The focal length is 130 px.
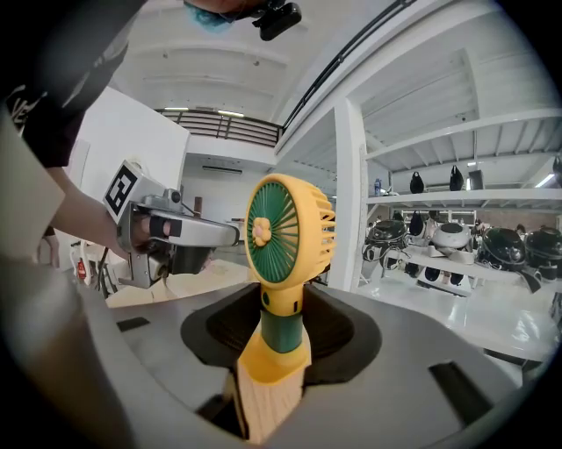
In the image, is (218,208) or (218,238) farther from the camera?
(218,208)

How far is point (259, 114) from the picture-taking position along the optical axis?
4.761 meters

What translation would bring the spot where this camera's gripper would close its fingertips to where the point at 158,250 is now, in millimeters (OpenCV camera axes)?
(-171, -10, 47)

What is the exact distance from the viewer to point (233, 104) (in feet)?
14.654

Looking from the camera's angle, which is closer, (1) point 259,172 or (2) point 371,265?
(2) point 371,265

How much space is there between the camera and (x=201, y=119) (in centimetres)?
273.9

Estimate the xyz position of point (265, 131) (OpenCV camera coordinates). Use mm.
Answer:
(-413, -2451, 3269)

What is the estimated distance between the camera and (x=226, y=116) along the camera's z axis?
291.6 centimetres

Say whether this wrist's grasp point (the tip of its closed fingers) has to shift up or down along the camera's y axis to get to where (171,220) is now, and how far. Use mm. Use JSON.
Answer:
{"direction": "up", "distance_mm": 54}

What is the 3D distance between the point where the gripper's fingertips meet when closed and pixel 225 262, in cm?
41.9

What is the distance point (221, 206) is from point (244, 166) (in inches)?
57.73

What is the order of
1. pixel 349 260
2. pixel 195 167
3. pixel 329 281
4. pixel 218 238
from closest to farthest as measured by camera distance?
pixel 218 238, pixel 349 260, pixel 329 281, pixel 195 167

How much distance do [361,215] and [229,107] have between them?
6.717m

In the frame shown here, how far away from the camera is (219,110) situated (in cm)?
464.9

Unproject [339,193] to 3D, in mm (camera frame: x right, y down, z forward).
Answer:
(572, -273, 1233)

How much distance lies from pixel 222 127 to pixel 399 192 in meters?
6.297

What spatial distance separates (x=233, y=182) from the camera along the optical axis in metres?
4.116

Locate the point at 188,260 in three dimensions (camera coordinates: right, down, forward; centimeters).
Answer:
(-13.3, 5.6, 16.7)

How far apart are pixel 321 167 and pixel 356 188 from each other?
10.047ft

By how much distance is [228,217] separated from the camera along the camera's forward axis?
4.098 metres

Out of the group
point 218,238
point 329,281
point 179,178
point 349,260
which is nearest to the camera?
point 218,238

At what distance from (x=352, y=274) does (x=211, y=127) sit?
4.212 meters

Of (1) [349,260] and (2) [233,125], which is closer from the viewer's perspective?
(1) [349,260]

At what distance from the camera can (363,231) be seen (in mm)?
1085

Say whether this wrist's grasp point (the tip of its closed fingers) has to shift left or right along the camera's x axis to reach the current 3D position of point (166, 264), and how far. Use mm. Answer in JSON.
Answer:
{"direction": "left", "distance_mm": 159}

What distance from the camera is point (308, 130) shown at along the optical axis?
1852 millimetres

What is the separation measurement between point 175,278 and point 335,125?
2398mm
